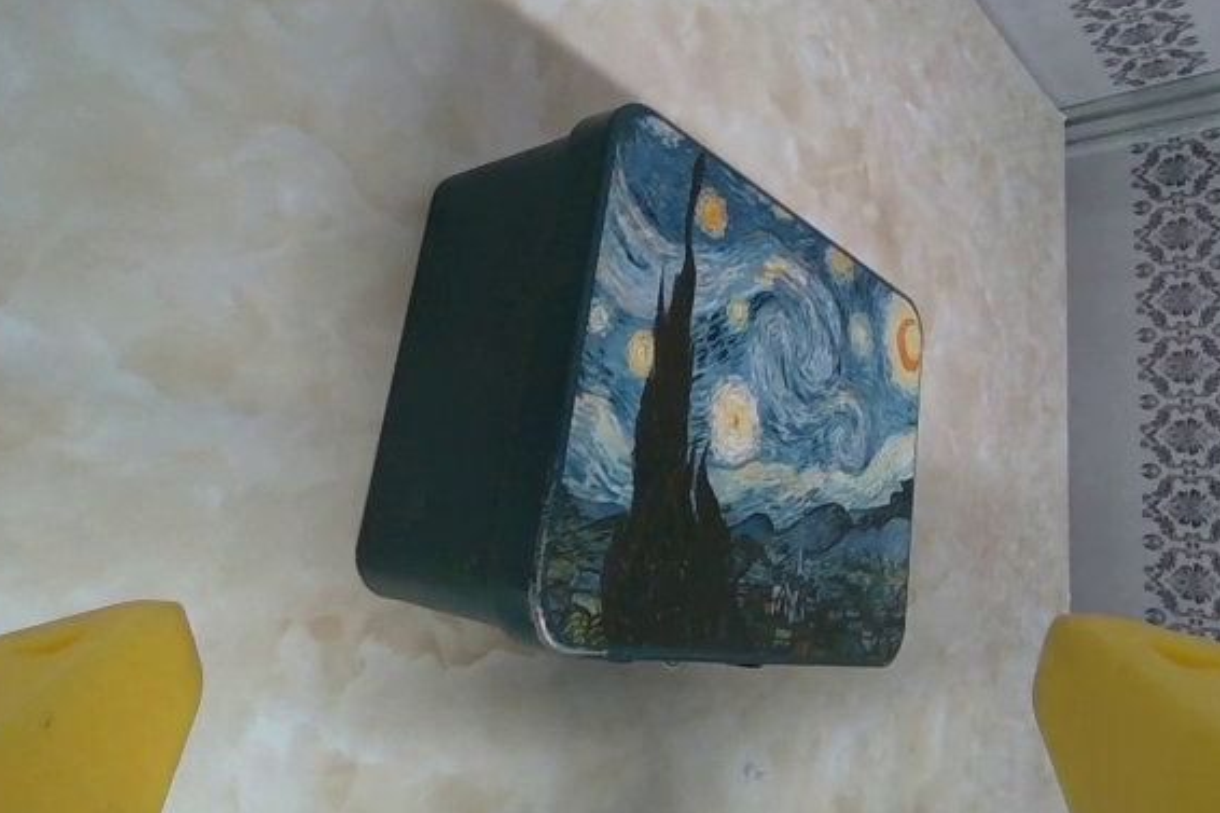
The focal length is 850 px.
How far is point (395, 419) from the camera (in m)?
0.228
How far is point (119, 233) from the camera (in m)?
0.188
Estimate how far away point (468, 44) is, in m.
0.264
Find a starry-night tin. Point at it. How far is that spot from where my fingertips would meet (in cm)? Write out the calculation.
Where the fingertips would meet: at (618, 651), depth: about 9.4 cm
Starry-night tin: at (652, 430), depth: about 20.1 cm
Forward = object depth - fingertip depth = 20.1 - 9.4 = 10.7 cm
Right of the fingertips: about 0.9 cm
Down from the fingertips: about -1.3 cm
Total distance = sqrt(forward^2 + right^2 + down^2) = sqrt(10.7^2 + 0.9^2 + (-1.3)^2) = 10.8 cm
